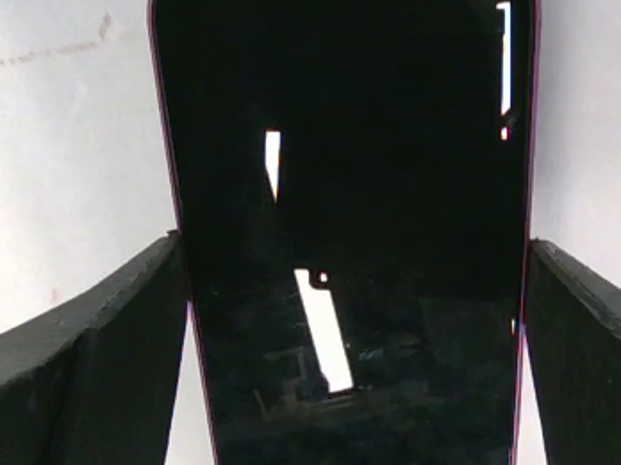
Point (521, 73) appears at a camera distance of 12.0cm.
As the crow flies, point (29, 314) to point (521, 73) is 15.8cm.
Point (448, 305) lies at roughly 14.2cm from the camera.
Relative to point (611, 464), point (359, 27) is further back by 2.4cm.
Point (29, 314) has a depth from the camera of 21.1cm.
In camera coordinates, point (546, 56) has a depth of 14.3cm.
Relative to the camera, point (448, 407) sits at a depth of 15.3cm.
